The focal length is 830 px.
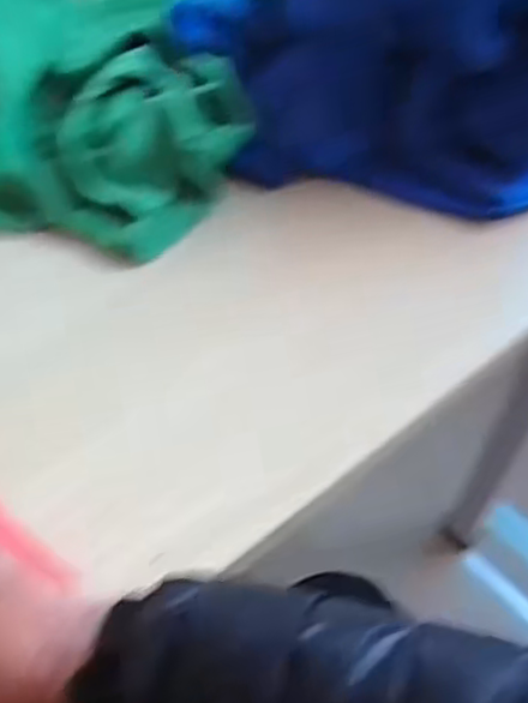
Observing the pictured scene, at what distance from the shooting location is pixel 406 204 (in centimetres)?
66.3

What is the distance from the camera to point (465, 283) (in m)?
0.66

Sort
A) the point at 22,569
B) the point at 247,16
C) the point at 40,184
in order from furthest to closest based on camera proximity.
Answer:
the point at 247,16, the point at 40,184, the point at 22,569

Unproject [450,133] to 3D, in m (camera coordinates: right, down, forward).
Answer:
(0.137, -0.157, 0.634)

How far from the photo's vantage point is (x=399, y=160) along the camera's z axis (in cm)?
65.2

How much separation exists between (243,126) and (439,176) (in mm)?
153

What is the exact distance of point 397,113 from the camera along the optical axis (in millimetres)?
639

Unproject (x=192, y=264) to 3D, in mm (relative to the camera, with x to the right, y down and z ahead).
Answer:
(-52, -62, 625)

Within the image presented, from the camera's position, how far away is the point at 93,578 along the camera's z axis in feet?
1.42

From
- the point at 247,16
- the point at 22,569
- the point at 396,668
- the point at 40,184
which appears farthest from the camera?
the point at 247,16

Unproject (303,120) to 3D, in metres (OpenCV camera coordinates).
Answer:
(0.030, -0.171, 0.655)

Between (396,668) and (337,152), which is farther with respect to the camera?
(337,152)

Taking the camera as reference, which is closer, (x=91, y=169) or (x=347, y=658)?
(x=347, y=658)

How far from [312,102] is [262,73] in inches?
1.68

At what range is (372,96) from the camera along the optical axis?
64.0 centimetres

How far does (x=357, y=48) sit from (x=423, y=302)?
0.621 ft

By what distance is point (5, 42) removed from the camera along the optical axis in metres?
0.66

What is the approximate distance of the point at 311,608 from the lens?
1.032ft

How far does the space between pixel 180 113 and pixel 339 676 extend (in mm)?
438

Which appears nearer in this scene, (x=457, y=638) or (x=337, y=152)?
(x=457, y=638)

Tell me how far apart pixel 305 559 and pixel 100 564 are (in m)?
0.93

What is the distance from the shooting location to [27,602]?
0.38m

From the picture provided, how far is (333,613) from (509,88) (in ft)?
1.42
